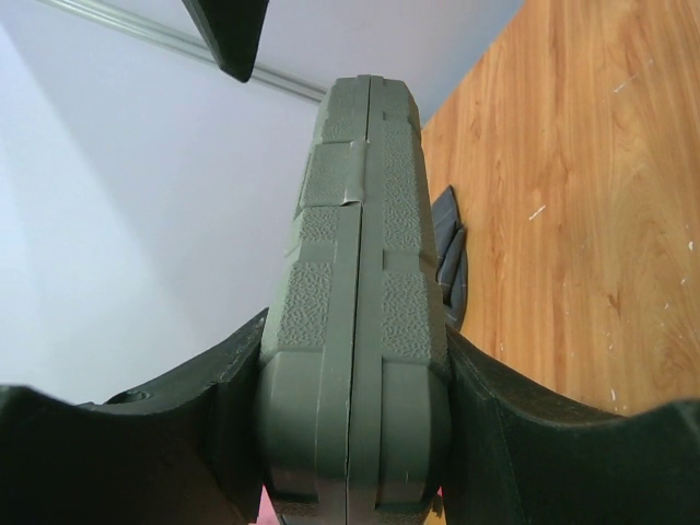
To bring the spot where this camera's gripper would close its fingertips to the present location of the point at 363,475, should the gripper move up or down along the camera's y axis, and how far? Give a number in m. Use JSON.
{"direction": "down", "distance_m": 0.023}

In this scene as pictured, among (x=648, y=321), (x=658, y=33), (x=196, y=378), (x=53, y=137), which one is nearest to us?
(x=196, y=378)

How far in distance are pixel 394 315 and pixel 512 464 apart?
4.9 cm

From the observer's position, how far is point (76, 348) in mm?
651

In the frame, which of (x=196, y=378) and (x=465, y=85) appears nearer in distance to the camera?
(x=196, y=378)

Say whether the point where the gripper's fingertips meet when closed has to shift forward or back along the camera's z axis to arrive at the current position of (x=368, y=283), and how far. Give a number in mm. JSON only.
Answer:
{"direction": "back", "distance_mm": 38}

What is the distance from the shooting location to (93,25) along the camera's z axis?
2.622 feet

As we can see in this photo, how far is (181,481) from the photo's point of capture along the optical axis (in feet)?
0.205

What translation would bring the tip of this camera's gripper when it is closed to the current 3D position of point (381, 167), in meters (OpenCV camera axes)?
(0.009, -0.053, 0.001)

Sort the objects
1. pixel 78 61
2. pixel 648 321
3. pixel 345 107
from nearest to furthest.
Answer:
pixel 345 107
pixel 648 321
pixel 78 61

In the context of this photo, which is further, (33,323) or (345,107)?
(33,323)

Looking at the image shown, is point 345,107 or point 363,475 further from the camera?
point 345,107

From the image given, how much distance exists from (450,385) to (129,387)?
27.52 inches

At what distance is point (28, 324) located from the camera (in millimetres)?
637

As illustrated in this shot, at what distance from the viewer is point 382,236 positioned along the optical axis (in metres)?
0.124

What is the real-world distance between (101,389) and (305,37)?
2.363ft

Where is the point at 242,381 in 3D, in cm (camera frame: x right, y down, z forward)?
(-2.4, 2.4, 8.9)

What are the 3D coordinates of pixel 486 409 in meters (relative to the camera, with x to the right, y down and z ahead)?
(0.022, 0.025, 0.073)

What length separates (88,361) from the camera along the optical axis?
0.652 m

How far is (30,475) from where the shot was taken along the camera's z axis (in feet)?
0.121

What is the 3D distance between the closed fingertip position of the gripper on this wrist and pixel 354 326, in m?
0.048

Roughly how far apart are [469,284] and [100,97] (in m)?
0.731

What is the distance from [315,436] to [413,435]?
0.066 ft

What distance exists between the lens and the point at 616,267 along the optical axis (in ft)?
1.183

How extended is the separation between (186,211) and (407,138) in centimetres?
69.5

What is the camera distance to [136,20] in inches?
31.06

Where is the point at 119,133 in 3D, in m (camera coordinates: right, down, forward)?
(-0.430, -0.240, 0.768)
